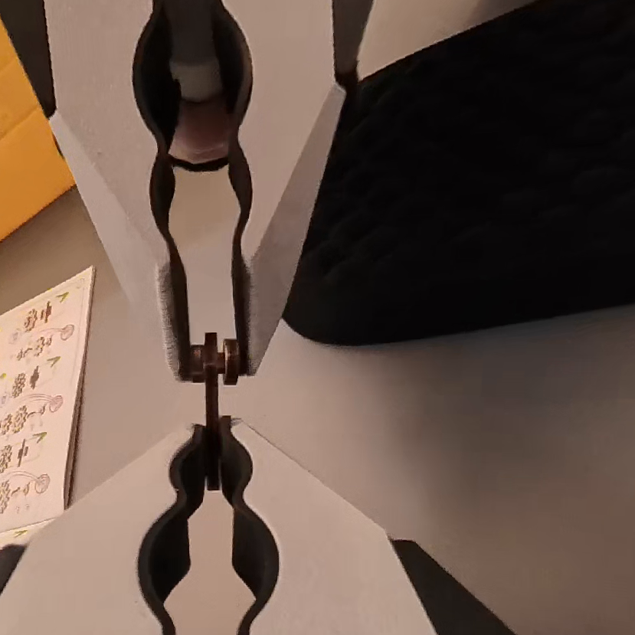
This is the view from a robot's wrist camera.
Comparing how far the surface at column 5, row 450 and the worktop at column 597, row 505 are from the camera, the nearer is the worktop at column 597, row 505.
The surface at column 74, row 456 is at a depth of 28 centimeters.
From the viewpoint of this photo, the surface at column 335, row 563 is 9 centimeters away.
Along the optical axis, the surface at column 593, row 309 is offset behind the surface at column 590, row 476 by 3 centimeters.
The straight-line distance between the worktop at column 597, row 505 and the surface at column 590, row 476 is 1 centimeter.
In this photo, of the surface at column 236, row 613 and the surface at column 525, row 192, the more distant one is the surface at column 525, row 192.
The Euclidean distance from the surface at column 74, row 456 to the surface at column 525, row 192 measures 21 centimeters.
